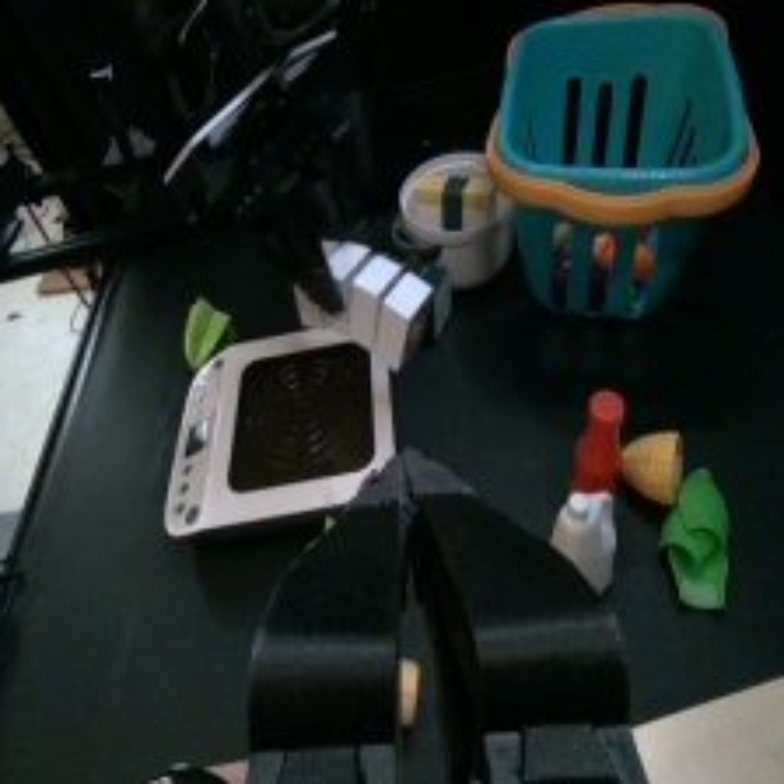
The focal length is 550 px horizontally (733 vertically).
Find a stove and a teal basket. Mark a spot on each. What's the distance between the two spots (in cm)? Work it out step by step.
Stove: pixel (285, 428), depth ≈ 40.2 cm
Teal basket: pixel (638, 148), depth ≈ 55.5 cm
Difference in the image plane ≈ 39.3 cm
Depth difference = 55.5 − 40.2 = 15.3 cm
Straight-line distance = √(difference in the image plane² + depth difference²) = √(39.3² + 15.3²) = 42.2 cm
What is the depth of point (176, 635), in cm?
35.1
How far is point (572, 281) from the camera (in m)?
0.451
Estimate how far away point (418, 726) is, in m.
0.301
